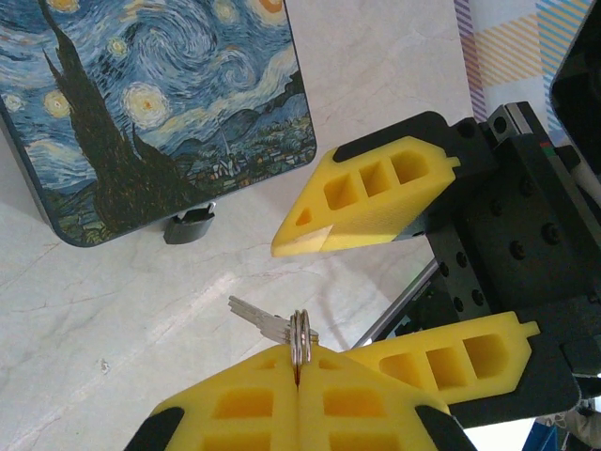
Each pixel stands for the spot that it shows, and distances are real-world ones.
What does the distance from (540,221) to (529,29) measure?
582 millimetres

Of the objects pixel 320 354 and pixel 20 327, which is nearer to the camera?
pixel 320 354

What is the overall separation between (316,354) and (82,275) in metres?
0.22

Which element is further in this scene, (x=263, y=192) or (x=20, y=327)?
(x=263, y=192)

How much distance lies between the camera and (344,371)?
0.247 feet

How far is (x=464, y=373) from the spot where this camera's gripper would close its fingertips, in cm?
4.5

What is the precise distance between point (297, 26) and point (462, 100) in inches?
12.76

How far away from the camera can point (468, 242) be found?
0.478ft

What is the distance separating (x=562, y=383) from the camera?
9.3 centimetres

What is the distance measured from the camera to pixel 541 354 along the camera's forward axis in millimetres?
96

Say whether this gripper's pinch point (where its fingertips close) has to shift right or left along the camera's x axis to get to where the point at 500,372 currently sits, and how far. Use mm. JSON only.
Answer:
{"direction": "right", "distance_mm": 54}

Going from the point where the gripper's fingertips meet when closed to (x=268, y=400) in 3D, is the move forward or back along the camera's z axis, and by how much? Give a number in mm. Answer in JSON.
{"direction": "back", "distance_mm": 23}

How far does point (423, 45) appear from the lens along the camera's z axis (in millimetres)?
476

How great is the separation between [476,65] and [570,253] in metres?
0.61

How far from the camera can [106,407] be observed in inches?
10.19

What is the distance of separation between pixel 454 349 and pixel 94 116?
181 millimetres

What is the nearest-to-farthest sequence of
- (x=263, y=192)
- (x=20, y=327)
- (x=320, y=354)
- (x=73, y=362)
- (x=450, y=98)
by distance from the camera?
(x=320, y=354) → (x=20, y=327) → (x=73, y=362) → (x=263, y=192) → (x=450, y=98)

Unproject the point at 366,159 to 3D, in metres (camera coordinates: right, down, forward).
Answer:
(0.024, -0.022, 0.122)

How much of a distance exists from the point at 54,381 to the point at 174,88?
0.20 meters

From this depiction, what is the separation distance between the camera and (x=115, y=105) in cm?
18.1

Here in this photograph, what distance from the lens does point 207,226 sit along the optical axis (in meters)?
0.28

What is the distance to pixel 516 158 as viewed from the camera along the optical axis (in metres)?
0.11

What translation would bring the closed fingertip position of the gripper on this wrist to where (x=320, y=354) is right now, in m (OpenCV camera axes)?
(0.005, -0.006, -0.010)

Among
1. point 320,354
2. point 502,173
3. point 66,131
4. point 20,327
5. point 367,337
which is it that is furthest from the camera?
point 367,337

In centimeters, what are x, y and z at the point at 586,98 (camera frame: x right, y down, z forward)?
(6.7, -2.9, 8.4)

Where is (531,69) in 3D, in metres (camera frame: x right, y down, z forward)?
(0.363, -0.240, 0.558)

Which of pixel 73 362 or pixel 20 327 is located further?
pixel 73 362
